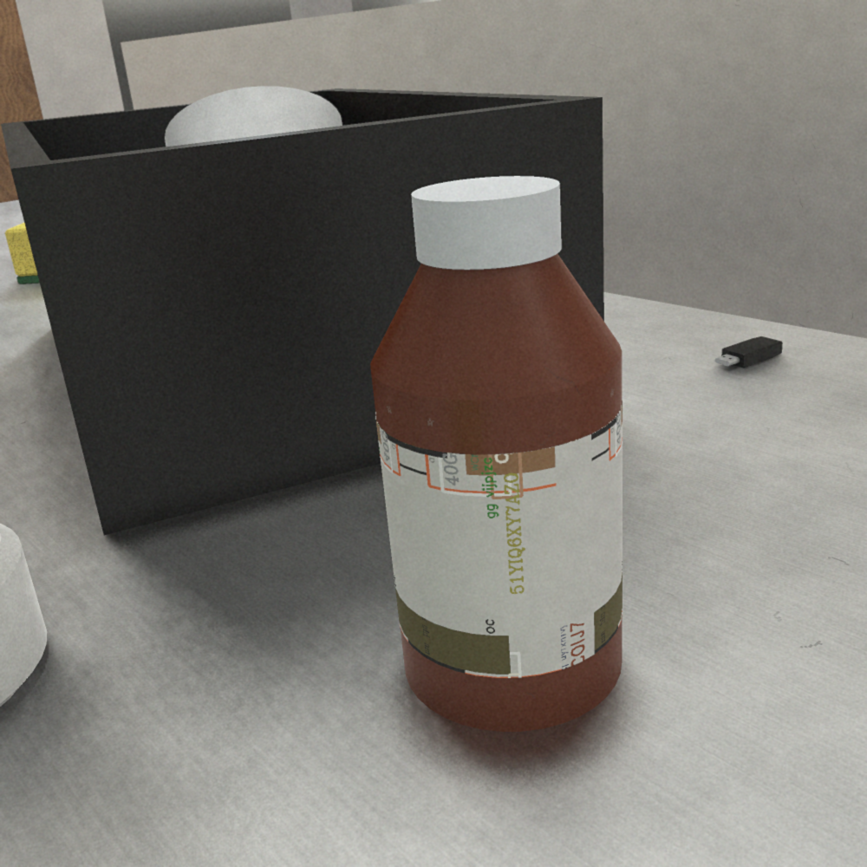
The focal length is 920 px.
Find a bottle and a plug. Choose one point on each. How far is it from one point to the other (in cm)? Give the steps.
Bottle: pixel (502, 464), depth ≈ 18.1 cm
Plug: pixel (750, 352), depth ≈ 40.5 cm
Offset across the image ≈ 13.3 cm
Depth offset = 40.5 - 18.1 = 22.4 cm
Straight-line distance = √(offset across the image² + depth offset²) = √(13.3² + 22.4²) = 26.1 cm
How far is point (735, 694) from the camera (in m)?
0.212
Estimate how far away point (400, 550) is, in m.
0.205
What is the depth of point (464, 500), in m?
0.185
